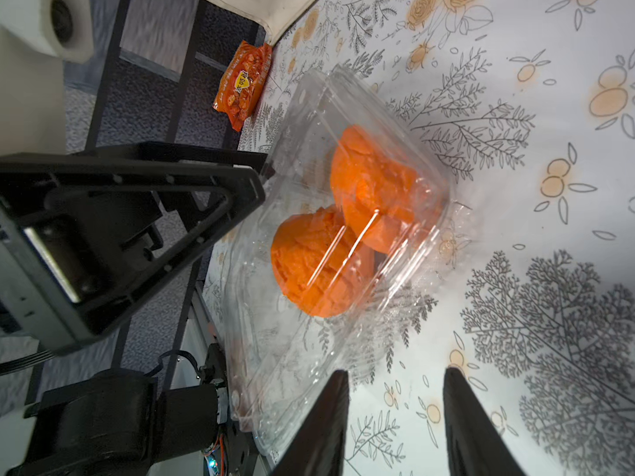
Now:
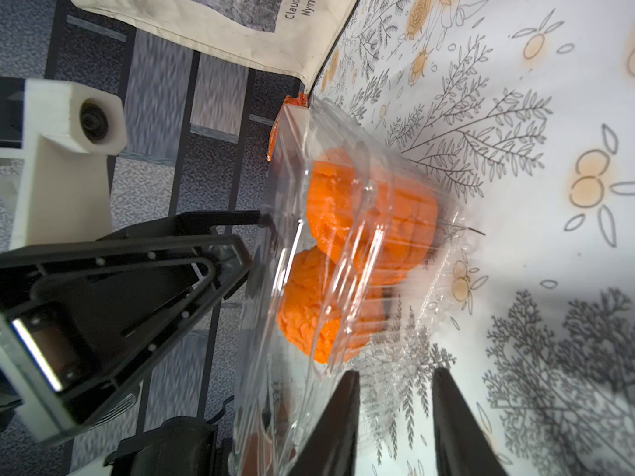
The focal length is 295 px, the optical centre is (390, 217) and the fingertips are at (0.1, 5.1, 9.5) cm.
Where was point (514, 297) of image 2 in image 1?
[492, 255]
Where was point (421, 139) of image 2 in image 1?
[416, 123]
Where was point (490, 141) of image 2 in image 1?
[482, 138]
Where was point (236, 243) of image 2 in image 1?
[253, 177]
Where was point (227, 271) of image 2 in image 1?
[242, 203]
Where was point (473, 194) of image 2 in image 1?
[464, 177]
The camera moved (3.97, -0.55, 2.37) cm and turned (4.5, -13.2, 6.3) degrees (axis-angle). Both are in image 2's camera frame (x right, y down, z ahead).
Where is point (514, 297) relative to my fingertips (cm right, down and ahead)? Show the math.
In image 1: (492, 255)
Lens distortion: small
Without the rotation = (492, 255) rotated by (-4.5, 13.2, -6.3) degrees = (584, 268)
Parallax in x = 584 - 514 = 70 px
Pixels from centre = 584 - 390 = 194 px
Depth = (focal length × move right - pixels from centre × move ahead) / parallax = (295 × 3.97 - 194 × 2.37) / 70 = (1171.15 - 459.78) / 70 = 711.37 / 70 = 10.2 cm
Right of the camera ≈ 4.2 cm
Down from the camera ≈ 2.5 cm
From the fingertips = (right, down, depth) - fingertips = (4.2, 2.5, 10.2) - (0.1, 5.1, 9.5) = (4.1, -2.6, 0.7) cm
If I closed now, would that point be between the fingertips? no
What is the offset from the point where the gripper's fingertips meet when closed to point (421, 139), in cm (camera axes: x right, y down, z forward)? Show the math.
In image 1: (416, 123)
Lens distortion: small
Without the rotation = (416, 123) rotated by (-4.5, 13.2, -6.3) degrees = (476, 138)
Parallax in x = 476 - 421 = 55 px
Pixels from centre = 476 - 390 = 86 px
Depth = (focal length × move right - pixels from centre × move ahead) / parallax = (295 × 3.97 - 86 × 2.37) / 55 = (1171.15 - 203.82) / 55 = 967.33 / 55 = 17.6 cm
Right of the camera ≈ 1.8 cm
Down from the camera ≈ -4.4 cm
From the fingertips = (right, down, depth) - fingertips = (1.8, -4.4, 17.6) - (0.1, 5.1, 9.5) = (1.7, -9.5, 8.1) cm
If I closed now, would that point be between the fingertips? no
